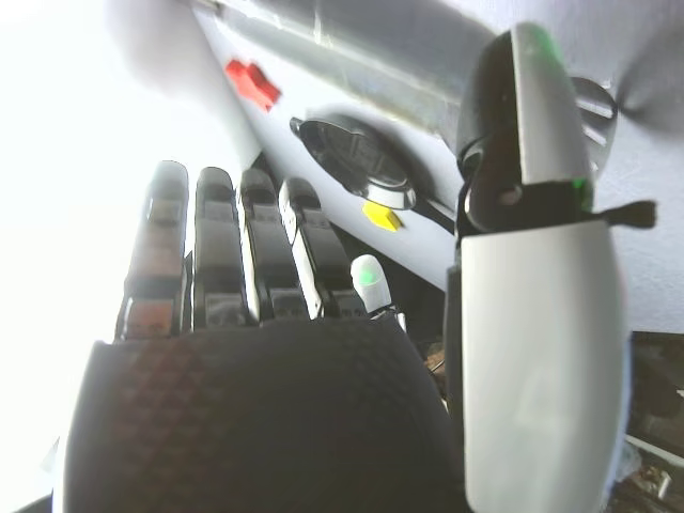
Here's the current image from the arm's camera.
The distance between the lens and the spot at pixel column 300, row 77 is 338 mm.
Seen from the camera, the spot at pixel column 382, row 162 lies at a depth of 370 mm.
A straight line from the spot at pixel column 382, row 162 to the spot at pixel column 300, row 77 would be 119 mm long.
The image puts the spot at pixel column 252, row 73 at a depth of 372 mm.
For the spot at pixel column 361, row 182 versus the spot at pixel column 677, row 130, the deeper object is the spot at pixel column 361, row 182.
